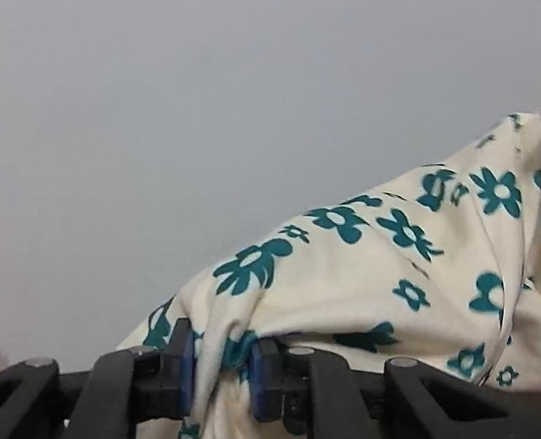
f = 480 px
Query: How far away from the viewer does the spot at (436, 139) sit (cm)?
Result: 61.7 cm
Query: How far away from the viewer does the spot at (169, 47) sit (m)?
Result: 0.528 m
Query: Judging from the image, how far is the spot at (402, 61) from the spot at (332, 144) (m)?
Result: 0.146 m
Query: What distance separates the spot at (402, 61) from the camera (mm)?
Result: 578 mm
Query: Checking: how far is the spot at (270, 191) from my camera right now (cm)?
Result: 60.2 cm
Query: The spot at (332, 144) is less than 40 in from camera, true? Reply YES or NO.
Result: YES
